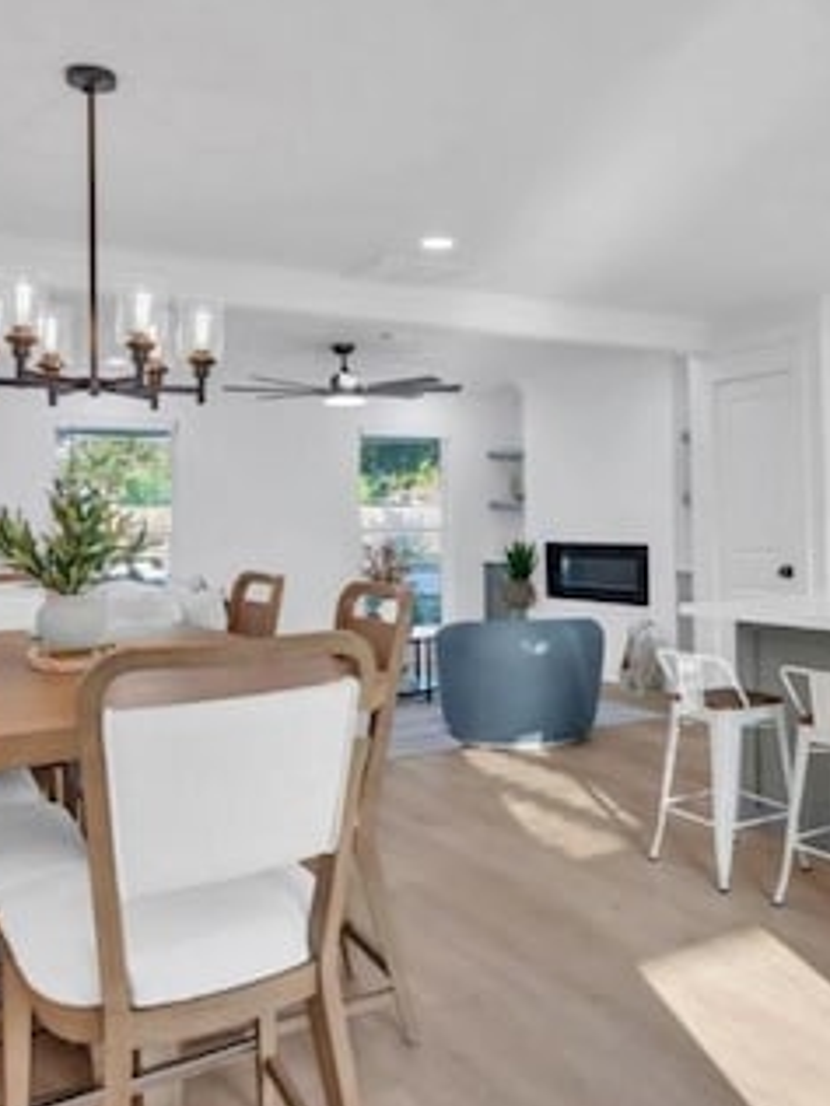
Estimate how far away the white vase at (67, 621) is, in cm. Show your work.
Endpoints: (35, 622), (110, 622)
Real size ~ 19.0 cm
Size in pixels = 110 - 35 = 75 px
Focal length ~ 1100 px
Distance from the camera = focal length * real size / size in pixels = 1100 * 19.0 / 75 = 278.7 cm
